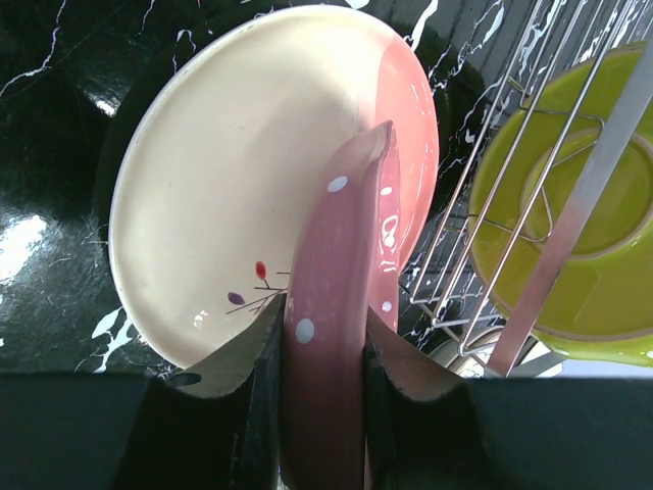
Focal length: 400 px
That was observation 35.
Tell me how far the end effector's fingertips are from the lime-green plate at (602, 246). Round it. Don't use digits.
Seventeen centimetres.
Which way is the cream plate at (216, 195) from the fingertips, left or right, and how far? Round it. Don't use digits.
Left: five centimetres.
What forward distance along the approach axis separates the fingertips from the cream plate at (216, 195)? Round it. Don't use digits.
Six centimetres.
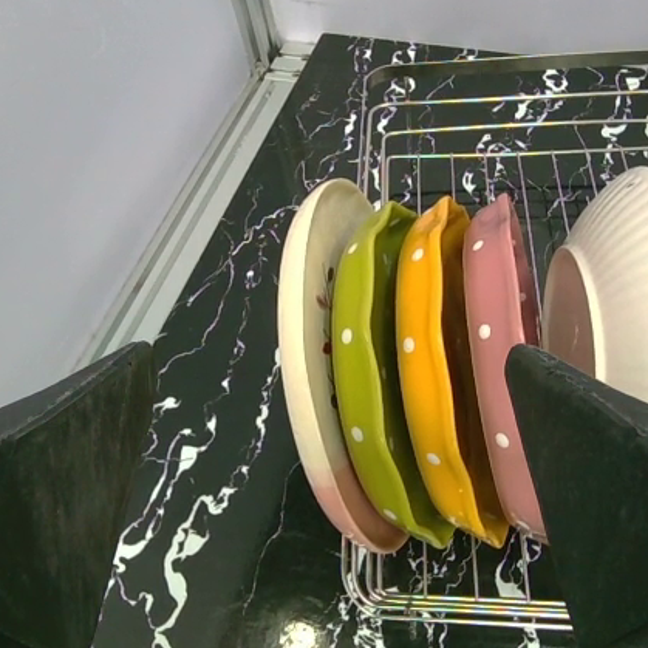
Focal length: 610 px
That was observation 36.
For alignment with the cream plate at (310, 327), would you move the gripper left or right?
Left.
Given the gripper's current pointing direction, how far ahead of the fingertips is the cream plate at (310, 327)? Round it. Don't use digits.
Eight centimetres.
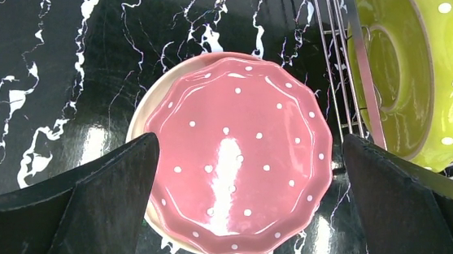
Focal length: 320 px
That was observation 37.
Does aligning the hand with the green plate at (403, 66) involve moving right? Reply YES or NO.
YES.
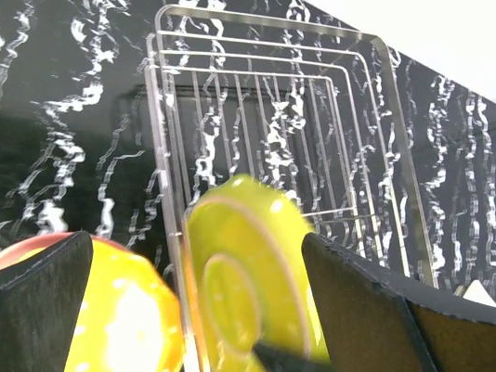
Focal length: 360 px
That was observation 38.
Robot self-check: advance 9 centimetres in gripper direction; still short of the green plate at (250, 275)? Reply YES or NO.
NO.
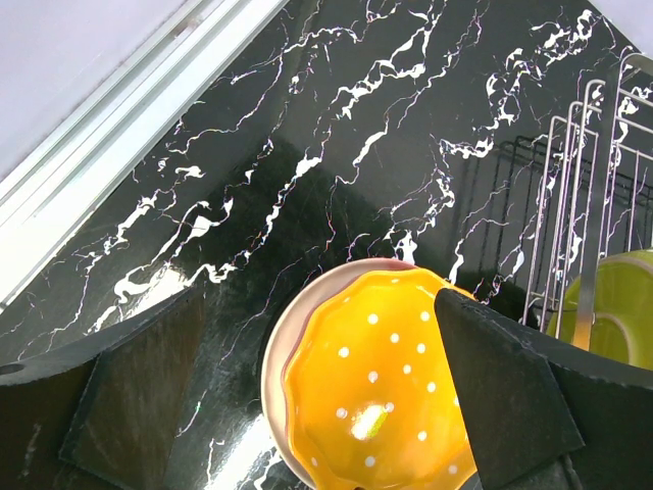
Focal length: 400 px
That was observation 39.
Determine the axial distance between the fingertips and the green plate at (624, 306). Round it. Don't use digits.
Seven centimetres.
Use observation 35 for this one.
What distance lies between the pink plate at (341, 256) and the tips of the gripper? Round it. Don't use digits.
Four centimetres.
